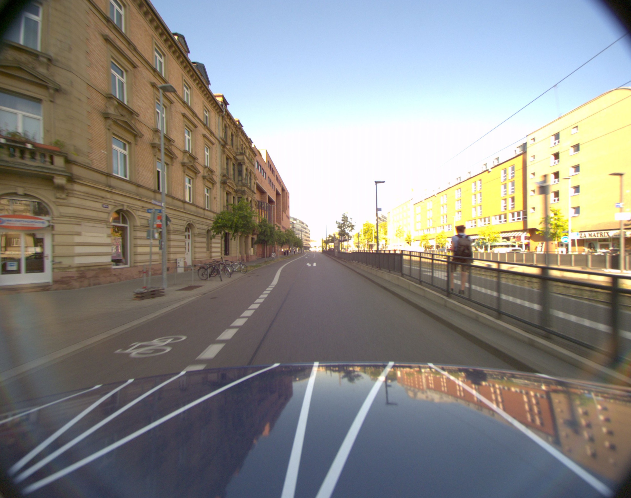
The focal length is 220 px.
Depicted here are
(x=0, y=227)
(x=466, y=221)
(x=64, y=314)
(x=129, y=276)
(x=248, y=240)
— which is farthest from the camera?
(x=466, y=221)

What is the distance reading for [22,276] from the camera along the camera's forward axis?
10.1 meters

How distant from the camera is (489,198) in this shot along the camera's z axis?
44.5 meters

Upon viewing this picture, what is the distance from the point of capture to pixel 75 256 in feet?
30.2

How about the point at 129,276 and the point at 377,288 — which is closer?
the point at 377,288

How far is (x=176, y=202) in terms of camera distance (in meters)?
15.8

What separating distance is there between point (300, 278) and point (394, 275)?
557 centimetres

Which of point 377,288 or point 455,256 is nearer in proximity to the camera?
point 455,256

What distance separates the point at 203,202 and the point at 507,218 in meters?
49.3

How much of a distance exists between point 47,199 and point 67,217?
82 cm

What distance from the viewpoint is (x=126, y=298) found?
8.12m

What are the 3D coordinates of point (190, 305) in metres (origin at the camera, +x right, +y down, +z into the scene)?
(-4.16, 1.78, 7.29)

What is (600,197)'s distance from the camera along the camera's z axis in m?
26.5

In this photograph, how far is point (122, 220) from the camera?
1277cm

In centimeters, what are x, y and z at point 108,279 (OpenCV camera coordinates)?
(-988, 134, 1051)

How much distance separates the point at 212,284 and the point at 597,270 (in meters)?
20.4

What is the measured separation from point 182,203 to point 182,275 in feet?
18.0

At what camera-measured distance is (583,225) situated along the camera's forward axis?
28.2 meters

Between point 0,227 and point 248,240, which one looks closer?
point 0,227

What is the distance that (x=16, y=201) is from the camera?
26.9 feet

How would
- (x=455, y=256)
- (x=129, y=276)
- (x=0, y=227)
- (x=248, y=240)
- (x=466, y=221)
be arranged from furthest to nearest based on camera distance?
(x=466, y=221), (x=248, y=240), (x=129, y=276), (x=0, y=227), (x=455, y=256)

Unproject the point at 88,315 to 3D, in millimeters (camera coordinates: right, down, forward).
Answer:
(-6296, 1766, 6113)

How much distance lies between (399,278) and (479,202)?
5161cm
